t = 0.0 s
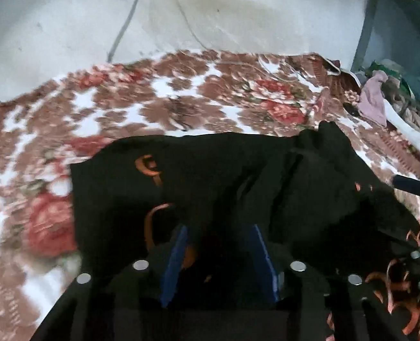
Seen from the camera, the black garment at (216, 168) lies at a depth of 28.7 centimetres.
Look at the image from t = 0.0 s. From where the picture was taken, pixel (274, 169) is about 27.1 centimetres away.
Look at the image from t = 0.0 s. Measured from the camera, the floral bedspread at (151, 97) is 54.2 centimetres away.
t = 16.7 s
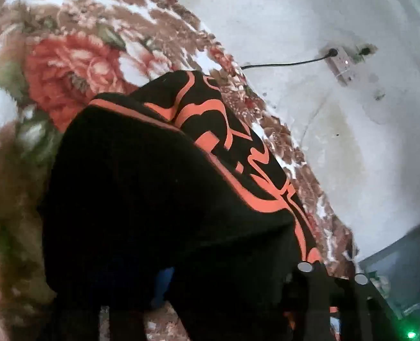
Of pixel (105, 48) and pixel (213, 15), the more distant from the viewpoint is pixel (213, 15).
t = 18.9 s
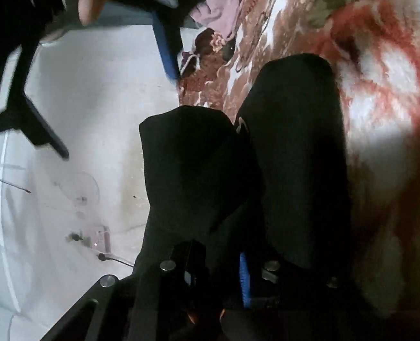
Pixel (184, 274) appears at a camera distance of 8.0 centimetres.
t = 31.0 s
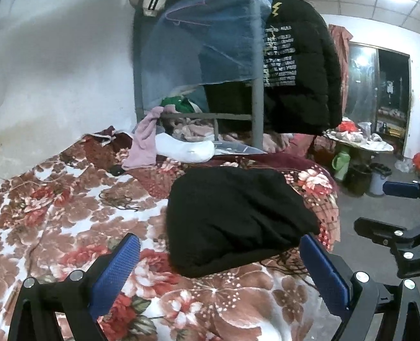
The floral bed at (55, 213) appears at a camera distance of 54.2 centimetres.
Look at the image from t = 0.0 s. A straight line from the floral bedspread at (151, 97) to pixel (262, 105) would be 33.5 centimetres long.
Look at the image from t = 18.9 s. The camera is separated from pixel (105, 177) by 85.2 centimetres.
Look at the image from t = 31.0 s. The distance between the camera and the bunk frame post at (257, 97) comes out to 76.0 centimetres.
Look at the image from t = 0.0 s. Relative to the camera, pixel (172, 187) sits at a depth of 28.2 centimetres.
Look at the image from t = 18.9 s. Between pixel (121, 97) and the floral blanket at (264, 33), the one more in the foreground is the floral blanket at (264, 33).
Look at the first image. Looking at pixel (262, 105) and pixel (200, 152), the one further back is pixel (262, 105).
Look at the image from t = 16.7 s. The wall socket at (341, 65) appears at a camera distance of 56.7 centimetres.
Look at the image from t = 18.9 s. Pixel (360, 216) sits 6.5 centimetres from the camera.
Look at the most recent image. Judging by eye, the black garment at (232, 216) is 35.2 centimetres from the camera.
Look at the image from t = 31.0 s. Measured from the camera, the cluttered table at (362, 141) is 170.5 centimetres away.
